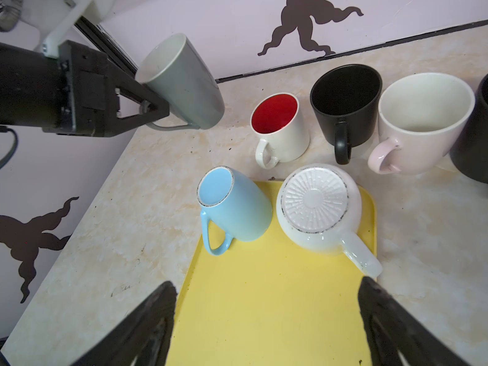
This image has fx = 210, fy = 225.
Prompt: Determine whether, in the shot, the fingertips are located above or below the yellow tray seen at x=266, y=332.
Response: Above

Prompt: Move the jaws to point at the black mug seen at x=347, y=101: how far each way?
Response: Right: 13.0 centimetres / up: 3.4 centimetres

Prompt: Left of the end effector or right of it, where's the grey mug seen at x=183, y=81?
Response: Left

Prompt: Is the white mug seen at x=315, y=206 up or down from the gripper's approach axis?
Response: Down

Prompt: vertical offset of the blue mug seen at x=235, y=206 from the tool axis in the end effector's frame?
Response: Down: 6.9 centimetres

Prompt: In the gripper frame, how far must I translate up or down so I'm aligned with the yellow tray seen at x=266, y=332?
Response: Down: 19.9 centimetres

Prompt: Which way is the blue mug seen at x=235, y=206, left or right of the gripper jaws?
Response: Left

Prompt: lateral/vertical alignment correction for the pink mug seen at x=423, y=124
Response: Right: 21.2 centimetres / up: 1.6 centimetres

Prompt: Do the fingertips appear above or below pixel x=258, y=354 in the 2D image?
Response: Above

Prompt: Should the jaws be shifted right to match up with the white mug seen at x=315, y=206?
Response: Yep

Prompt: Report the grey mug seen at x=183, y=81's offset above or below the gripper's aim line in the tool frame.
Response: Up: 6.5 centimetres

